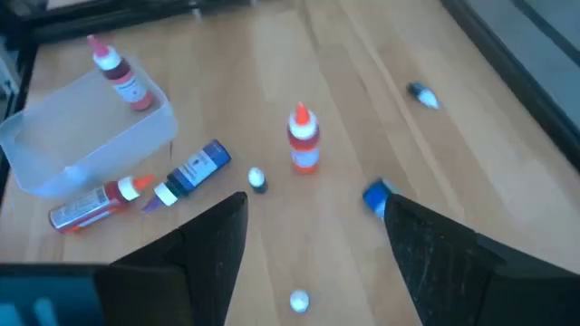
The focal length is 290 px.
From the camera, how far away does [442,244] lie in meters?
0.072

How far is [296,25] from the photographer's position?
1.660ft

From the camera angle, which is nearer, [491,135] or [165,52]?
[491,135]

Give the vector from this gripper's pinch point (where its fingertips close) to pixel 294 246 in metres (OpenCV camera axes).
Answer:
(-0.004, 0.076, 0.225)

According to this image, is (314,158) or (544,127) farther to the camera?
(544,127)

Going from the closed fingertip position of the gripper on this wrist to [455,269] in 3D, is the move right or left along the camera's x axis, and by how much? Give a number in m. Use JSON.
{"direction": "right", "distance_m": 0.028}

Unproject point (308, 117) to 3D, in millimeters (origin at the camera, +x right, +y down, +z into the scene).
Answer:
(20, -45, 291)

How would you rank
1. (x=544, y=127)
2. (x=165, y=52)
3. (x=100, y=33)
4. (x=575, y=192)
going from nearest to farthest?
(x=575, y=192)
(x=544, y=127)
(x=165, y=52)
(x=100, y=33)

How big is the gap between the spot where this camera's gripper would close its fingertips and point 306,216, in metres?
0.244

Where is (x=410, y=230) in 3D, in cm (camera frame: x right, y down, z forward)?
(3.6, 2.0, 8.7)

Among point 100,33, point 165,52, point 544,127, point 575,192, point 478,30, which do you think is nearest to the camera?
point 575,192

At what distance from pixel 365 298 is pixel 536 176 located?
0.832 feet

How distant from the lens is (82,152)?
415mm

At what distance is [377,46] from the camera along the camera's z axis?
0.467 meters

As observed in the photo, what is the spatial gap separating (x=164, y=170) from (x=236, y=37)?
10.38 inches

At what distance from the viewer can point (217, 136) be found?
0.412 m

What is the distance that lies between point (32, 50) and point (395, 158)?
0.656 m

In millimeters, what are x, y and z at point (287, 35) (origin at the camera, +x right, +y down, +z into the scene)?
(-2, -215, 496)

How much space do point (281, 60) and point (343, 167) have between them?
8.30 inches

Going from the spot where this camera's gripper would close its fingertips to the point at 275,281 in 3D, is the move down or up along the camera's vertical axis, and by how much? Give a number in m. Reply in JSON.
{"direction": "down", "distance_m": 0.109}

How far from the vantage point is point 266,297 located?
31.1cm

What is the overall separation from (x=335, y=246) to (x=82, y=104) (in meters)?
0.420

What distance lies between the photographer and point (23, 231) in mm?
369

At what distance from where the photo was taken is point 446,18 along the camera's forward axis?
484 mm

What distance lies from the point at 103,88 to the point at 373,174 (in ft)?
1.333

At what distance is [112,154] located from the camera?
35.3 cm

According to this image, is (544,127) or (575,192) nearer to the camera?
(575,192)
